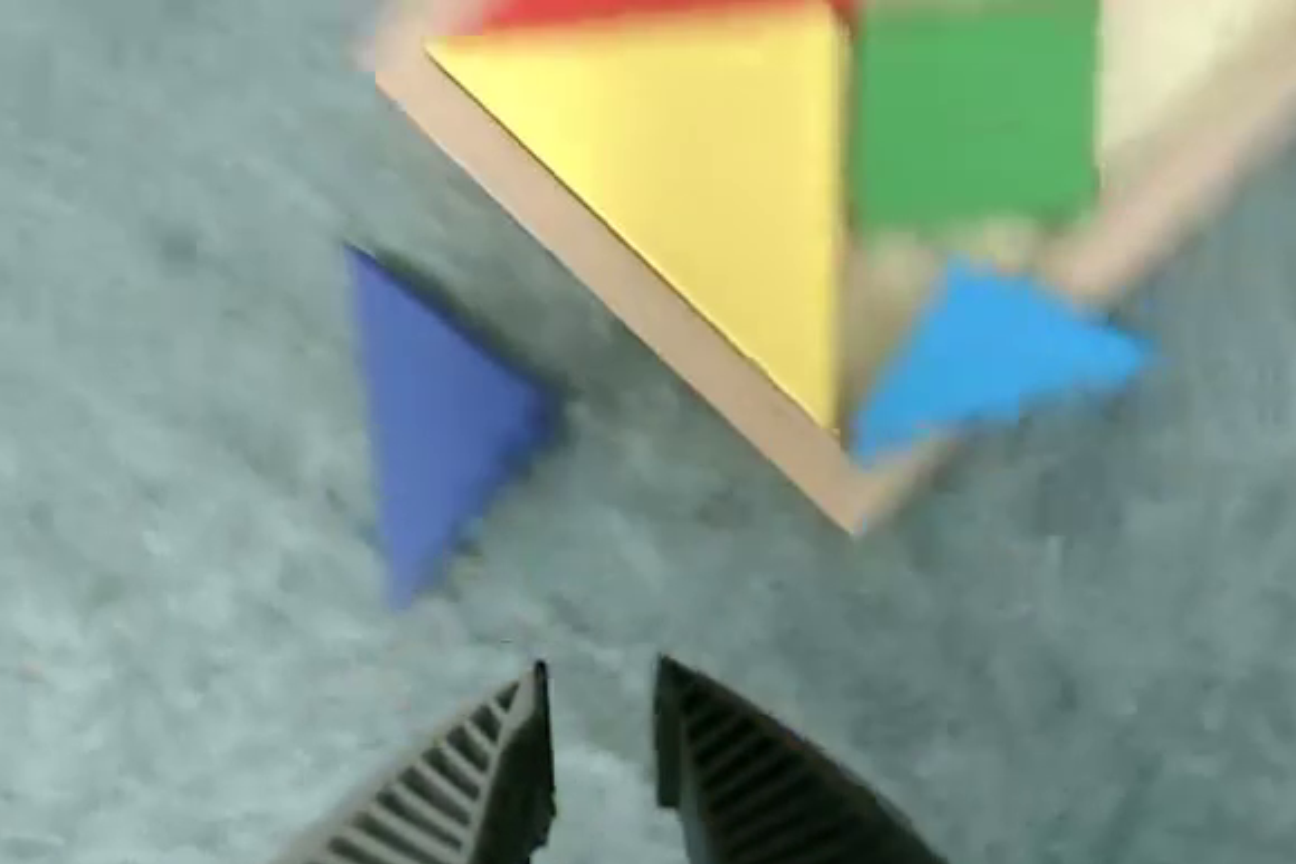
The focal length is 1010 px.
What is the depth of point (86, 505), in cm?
19.7
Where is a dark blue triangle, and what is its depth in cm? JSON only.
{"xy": [436, 414], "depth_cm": 17.6}
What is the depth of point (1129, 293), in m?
0.159
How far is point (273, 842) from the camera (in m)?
0.195
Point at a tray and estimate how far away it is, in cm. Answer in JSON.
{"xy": [611, 269], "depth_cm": 17.1}
